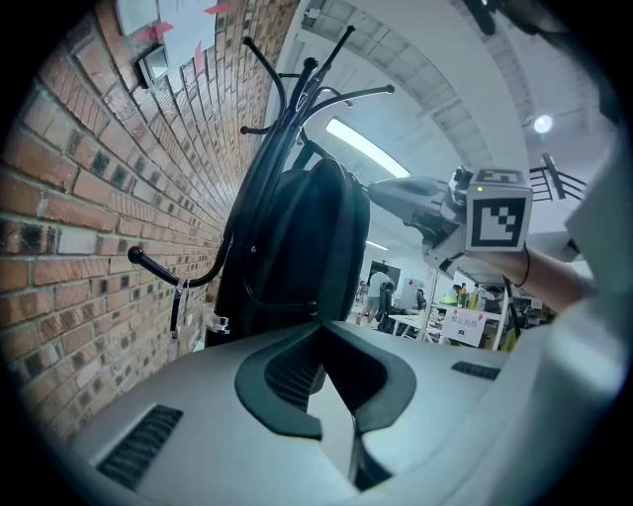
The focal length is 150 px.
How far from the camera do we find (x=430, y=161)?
1.648m

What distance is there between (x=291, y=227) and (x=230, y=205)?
154.1 centimetres

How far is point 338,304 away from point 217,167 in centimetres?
105.5

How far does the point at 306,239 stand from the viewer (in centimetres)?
19.6

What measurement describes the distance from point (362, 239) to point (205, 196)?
0.991 m

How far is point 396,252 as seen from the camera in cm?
410.8

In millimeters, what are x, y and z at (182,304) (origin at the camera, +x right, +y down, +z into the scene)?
(-165, 65, 141)

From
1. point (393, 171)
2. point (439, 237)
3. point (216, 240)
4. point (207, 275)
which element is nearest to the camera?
point (439, 237)

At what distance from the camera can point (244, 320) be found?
0.195m

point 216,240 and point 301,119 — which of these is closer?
point 301,119

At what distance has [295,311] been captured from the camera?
18.0 cm

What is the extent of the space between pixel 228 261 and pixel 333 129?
5.523 feet

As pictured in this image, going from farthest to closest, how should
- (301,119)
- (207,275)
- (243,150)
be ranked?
(243,150)
(301,119)
(207,275)

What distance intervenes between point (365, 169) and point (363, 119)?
3.225 ft

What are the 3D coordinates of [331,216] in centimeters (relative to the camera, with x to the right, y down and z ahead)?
(1.9, -4.6, 19.0)

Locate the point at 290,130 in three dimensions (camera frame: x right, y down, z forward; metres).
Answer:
(-0.049, -0.222, 0.227)

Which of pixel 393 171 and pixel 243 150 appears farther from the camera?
pixel 393 171

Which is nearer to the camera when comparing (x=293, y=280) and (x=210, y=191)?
(x=293, y=280)

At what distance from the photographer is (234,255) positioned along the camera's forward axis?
0.651ft

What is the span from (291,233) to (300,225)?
0.016 m

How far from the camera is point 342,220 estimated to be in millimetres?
188

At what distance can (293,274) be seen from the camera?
193 mm

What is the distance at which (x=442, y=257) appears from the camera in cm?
16.0
